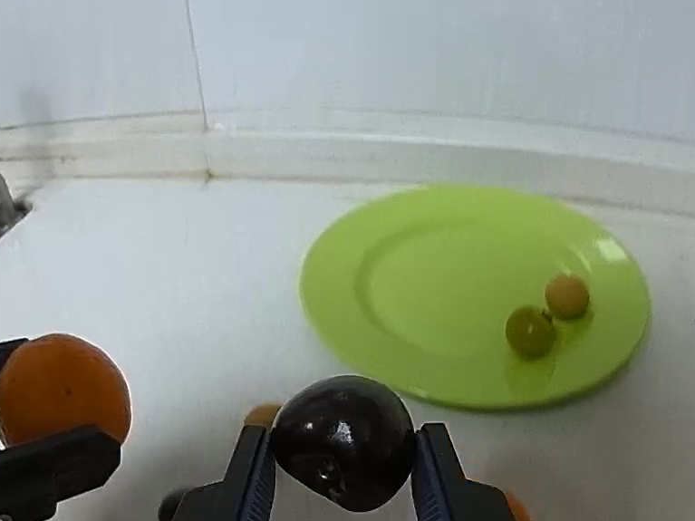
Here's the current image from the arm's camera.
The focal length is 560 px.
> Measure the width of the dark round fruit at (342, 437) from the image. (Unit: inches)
1.1 inches wide.
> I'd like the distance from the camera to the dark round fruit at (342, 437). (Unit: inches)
I'd estimate 4.1 inches.
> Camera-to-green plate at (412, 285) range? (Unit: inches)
13.8 inches, roughly.
